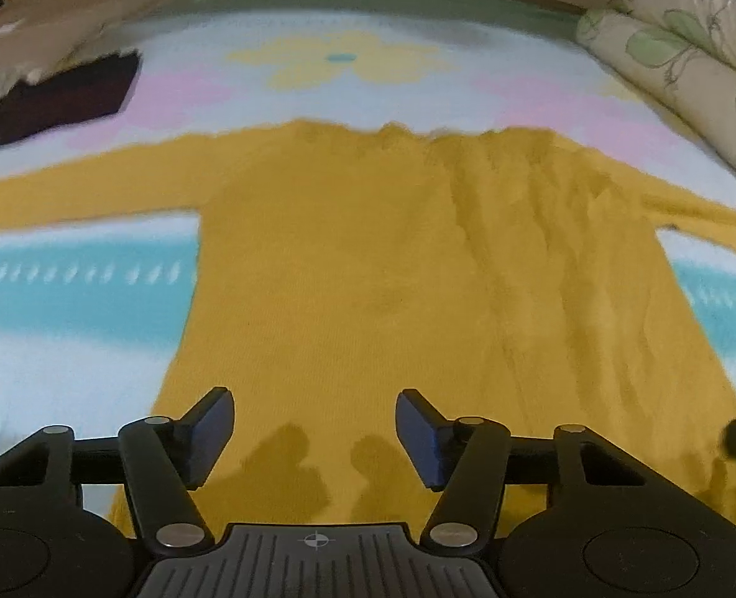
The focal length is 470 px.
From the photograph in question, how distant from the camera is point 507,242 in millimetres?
338

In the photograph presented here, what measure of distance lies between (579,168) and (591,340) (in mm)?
215

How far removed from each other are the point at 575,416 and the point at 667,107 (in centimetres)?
69.0

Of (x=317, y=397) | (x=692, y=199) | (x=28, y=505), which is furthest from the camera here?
(x=692, y=199)

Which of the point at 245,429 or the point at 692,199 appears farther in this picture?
the point at 692,199

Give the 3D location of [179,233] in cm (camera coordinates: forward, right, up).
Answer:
(32.7, -14.1, 5.0)

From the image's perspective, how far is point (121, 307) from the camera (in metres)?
0.270

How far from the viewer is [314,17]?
2.569ft

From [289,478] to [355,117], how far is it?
398 millimetres

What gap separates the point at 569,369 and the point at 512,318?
0.050 metres

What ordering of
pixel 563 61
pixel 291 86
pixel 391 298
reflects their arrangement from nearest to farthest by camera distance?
pixel 391 298 → pixel 291 86 → pixel 563 61

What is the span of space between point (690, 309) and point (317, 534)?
359mm

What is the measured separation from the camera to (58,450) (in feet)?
0.248

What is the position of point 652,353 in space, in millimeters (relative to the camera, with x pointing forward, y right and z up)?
(271, 196, -37)

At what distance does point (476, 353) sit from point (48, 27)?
0.933 meters

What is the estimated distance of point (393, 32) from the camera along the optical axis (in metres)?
0.737

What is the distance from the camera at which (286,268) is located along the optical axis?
0.303m

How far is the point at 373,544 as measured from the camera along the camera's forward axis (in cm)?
6.1

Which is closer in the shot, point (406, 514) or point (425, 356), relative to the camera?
point (406, 514)

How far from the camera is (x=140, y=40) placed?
69.4 centimetres

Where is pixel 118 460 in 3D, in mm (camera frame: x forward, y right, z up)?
(85, -53, -35)

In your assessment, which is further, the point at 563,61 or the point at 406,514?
the point at 563,61

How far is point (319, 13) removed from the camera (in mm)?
804
